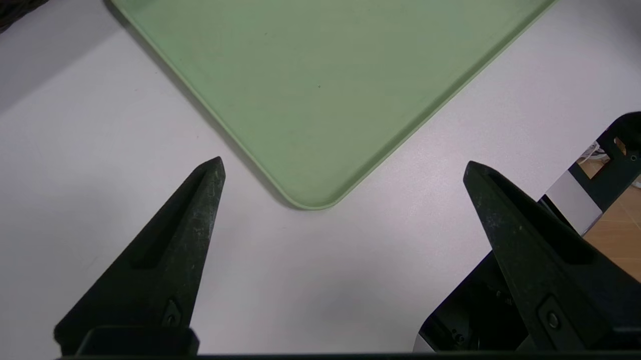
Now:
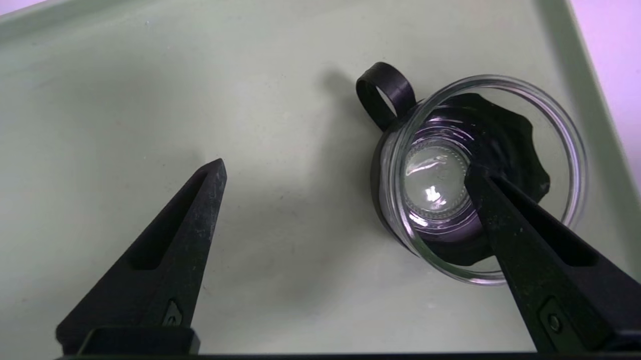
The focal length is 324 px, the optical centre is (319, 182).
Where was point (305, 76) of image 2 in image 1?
out of view
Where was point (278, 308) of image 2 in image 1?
[388, 13]
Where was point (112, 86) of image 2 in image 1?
out of view
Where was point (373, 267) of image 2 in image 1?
out of view
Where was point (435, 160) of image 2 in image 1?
out of view
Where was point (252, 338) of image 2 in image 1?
[381, 31]
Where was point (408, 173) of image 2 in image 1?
out of view
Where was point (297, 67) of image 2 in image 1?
out of view
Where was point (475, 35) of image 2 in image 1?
out of view
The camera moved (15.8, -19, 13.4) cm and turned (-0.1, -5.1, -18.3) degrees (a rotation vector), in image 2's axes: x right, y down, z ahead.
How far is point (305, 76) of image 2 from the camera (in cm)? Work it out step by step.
In image 1: out of view, so can't triangulate
Estimated depth ≈ 16.0 cm
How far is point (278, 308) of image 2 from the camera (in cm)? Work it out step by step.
In image 1: (388, 13)
Lens distortion: small
With the camera's turn undone = (388, 13) rotated by (0.1, 5.1, 18.3) degrees = (470, 43)
Disparity in y = 43 − 308 = -265 px
Pixels from centre = 43 − 182 = -139 px
Depth = (focal length × move down − pixels from centre × move ahead) ÷ disparity = (324 × (-19) − (-139) × 13.4) ÷ (-265) = (-6156 − (-1862.6)) ÷ (-265) = -4293.4 ÷ (-265) = 16.2 cm
